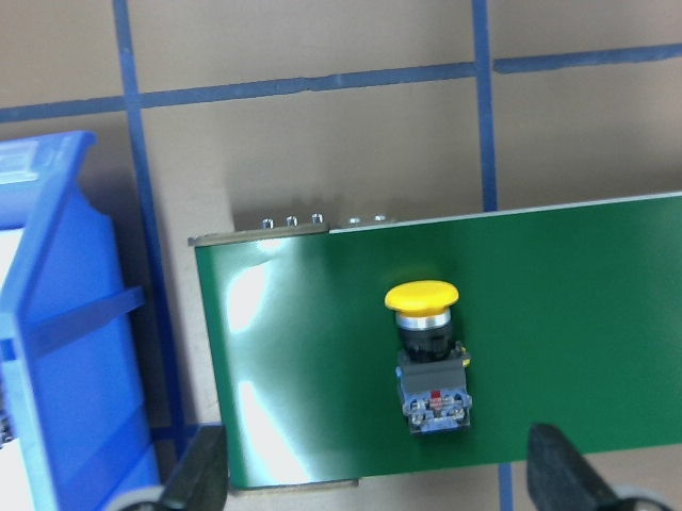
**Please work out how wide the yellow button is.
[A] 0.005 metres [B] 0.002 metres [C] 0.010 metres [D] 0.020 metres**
D

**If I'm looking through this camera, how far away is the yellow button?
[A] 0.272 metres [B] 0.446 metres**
A

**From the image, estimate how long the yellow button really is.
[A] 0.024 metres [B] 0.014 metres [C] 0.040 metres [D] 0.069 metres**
C

